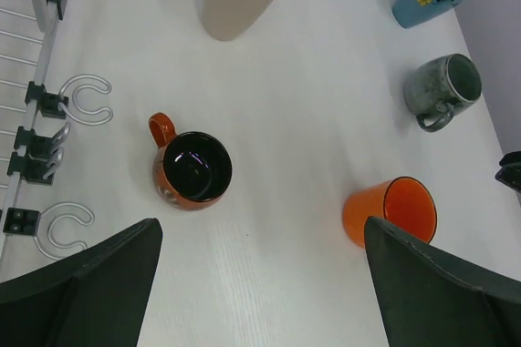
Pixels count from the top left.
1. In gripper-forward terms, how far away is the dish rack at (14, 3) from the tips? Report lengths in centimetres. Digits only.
30.1
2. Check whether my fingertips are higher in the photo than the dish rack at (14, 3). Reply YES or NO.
NO
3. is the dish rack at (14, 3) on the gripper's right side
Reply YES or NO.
NO
